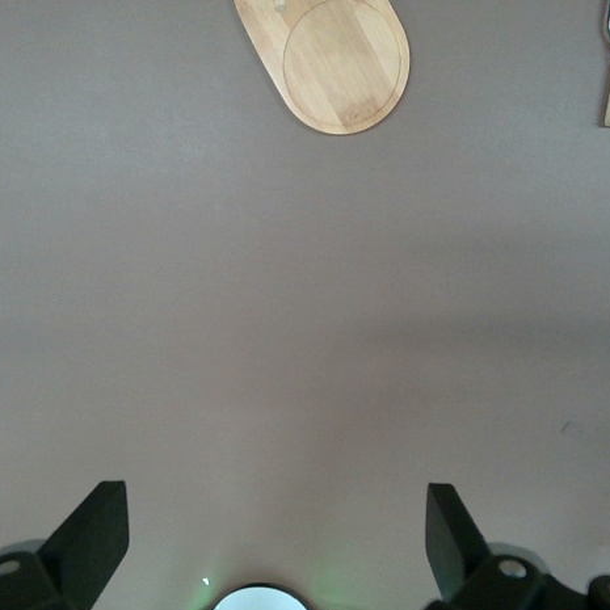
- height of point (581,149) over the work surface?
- 0.000 metres
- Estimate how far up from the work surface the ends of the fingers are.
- 0.437 metres
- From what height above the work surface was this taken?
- 0.578 metres
